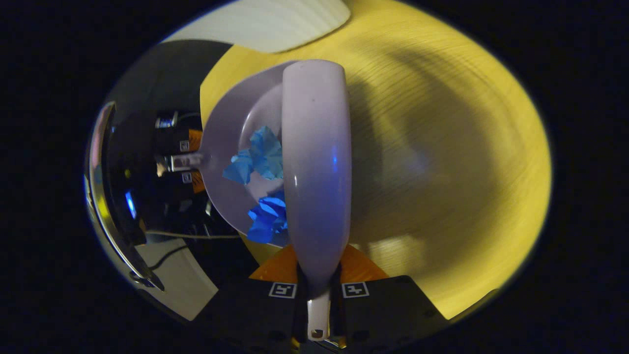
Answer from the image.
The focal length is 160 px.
(1) ok so the spot at [426, 164] and the spot at [254, 281], which one is further away from the camera in this shot
Solution: the spot at [426, 164]
(2) Distance of the grey black-bristled broom at [316, 162] from the lens (inches)?
Solution: approximately 3.3 in
(3) Need to know the nearer one: the spot at [337, 233] or the spot at [390, 125].
Solution: the spot at [337, 233]
(4) What distance is the spot at [328, 119] from the camera at (inches)?
Solution: approximately 3.2 in
(5) Depth estimate for the spot at [299, 294], please. (in inches)
Solution: approximately 2.5 in
